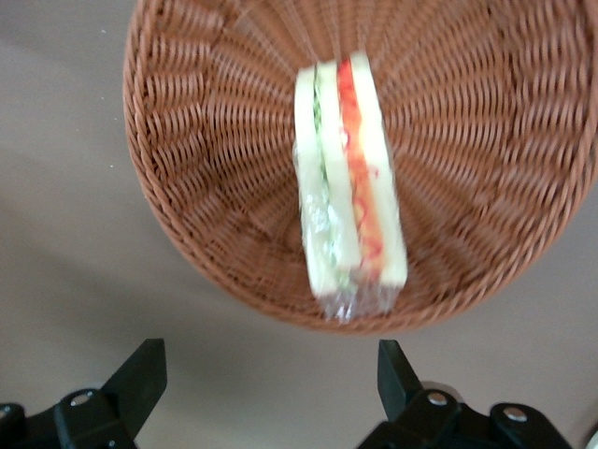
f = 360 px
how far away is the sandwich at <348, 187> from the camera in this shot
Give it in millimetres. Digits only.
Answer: 194
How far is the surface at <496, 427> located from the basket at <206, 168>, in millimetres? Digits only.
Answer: 244
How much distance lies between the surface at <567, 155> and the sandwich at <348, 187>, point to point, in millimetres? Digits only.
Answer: 145
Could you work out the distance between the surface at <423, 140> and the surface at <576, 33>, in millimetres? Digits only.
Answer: 99
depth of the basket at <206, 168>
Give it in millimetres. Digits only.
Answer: 280
